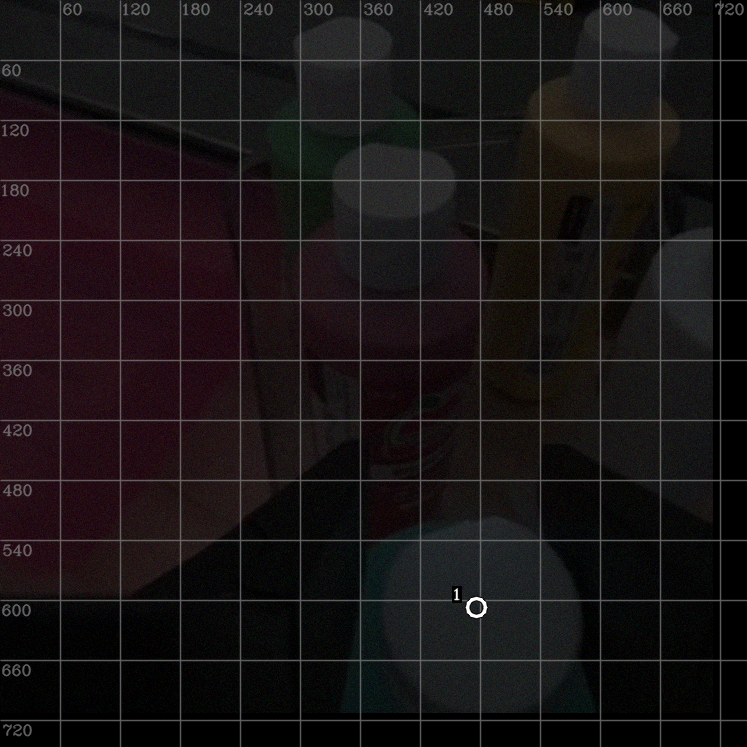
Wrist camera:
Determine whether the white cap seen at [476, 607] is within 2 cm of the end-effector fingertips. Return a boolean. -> False
